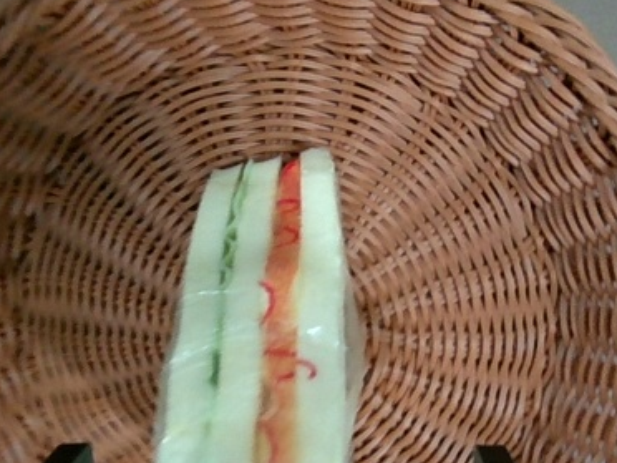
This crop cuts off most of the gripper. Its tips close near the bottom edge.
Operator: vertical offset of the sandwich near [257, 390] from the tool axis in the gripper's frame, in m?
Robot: 0.012 m up
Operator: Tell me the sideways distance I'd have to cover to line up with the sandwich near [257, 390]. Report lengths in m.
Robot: 0.009 m left
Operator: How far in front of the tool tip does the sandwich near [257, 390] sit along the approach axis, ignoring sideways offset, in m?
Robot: 0.013 m
